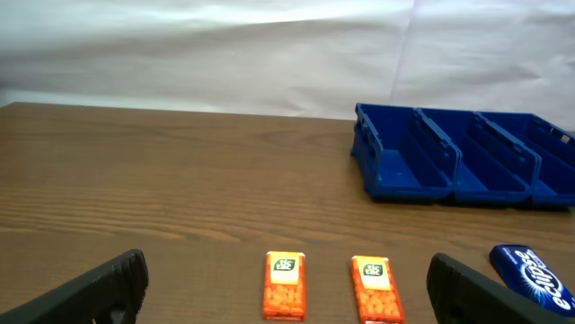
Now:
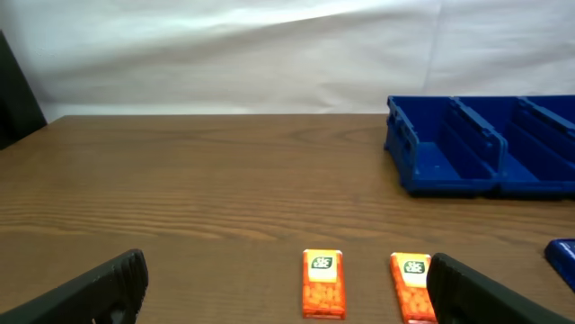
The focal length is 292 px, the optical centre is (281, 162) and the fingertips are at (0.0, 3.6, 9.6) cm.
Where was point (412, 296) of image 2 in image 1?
[370, 298]
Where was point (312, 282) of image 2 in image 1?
[274, 284]
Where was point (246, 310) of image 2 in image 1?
[205, 313]
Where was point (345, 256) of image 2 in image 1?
[307, 259]
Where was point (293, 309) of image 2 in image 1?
[253, 311]
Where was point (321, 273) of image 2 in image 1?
[283, 275]
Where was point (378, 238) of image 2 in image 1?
[340, 242]
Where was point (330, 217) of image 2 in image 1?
[294, 219]
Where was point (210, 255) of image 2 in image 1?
[171, 255]
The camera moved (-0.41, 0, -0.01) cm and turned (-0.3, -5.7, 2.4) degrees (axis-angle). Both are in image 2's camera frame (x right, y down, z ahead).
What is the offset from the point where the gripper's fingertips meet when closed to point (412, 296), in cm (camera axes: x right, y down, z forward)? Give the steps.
Same point in image 1: (370, 298)
Lens distortion: small
Corrected for the turn = (370, 298) rotated by (0.3, 5.7, -2.4) degrees = (408, 297)
Shift in x = 408 - 412 = -4 px, too small to triangulate
Depth: about 24.6 cm
Right of the camera: about 11.2 cm
Down from the camera: about 11.4 cm
From the fingertips = (right, down, depth) - fingertips = (11.2, 11.4, 24.6) - (0.0, 3.6, 9.6) = (11.2, 7.8, 15.0) cm
Between the fingers? no
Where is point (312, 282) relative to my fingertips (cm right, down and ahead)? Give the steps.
Same point in image 1: (274, 284)
Lens distortion: small
Corrected for the turn = (274, 284) rotated by (0.3, 5.7, -2.4) degrees = (308, 282)
Shift in x = 308 - 312 = -4 px, too small to triangulate
Depth: about 26.2 cm
Right of the camera = (x - centre x) * depth / focal length = (312 - 281) * 26.2 / 292 = 2.8 cm
Down from the camera = (y - centre y) * depth / focal length = (282 - 162) * 26.2 / 292 = 10.8 cm
From the fingertips = (right, down, depth) - fingertips = (2.8, 10.8, 26.2) - (0.0, 3.6, 9.6) = (2.8, 7.2, 16.6) cm
Between the fingers? no
